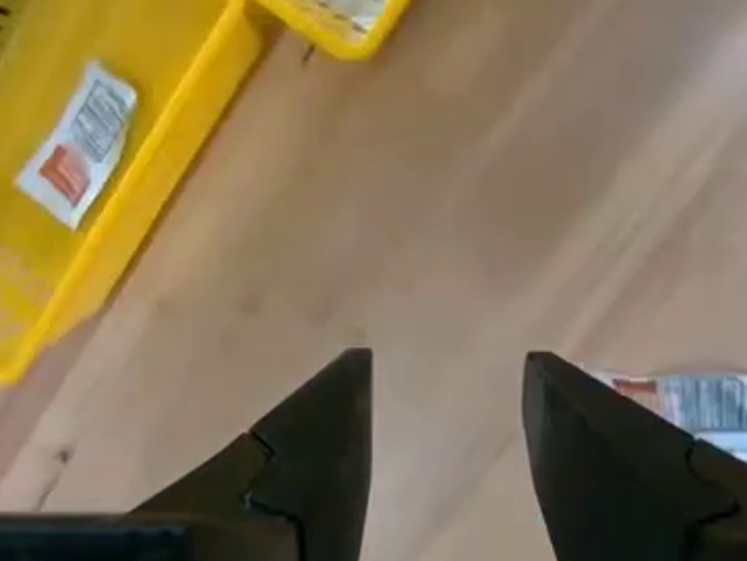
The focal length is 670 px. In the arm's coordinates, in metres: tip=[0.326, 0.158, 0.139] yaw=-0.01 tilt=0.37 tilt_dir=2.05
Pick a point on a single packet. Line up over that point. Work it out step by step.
Single packet: at (75, 143)
Where the gripper would land: (487, 320)
Error right in the image ≈ -0.157 m
Error up in the image ≈ 0.067 m
Image right, in the arm's axes = (cos(yaw), sin(yaw)) = (cos(-0.01), sin(-0.01)) = (1.000, -0.010)
Image up, in the arm's axes = (-sin(yaw), cos(yaw)) = (0.010, 1.000)
Move = error right · image right + error up · image up = -0.157 · (1.000, -0.010) + 0.067 · (0.010, 1.000) = (-0.156, 0.069) m
New position = tip + move = (0.326, 0.158) + (-0.156, 0.069) = (0.170, 0.227) m
Distance to move = √((-0.156)² + 0.069²) = 0.171 m
Lined up before moving (within 0.02 m)? 0.171 ≥ 0.02, so no
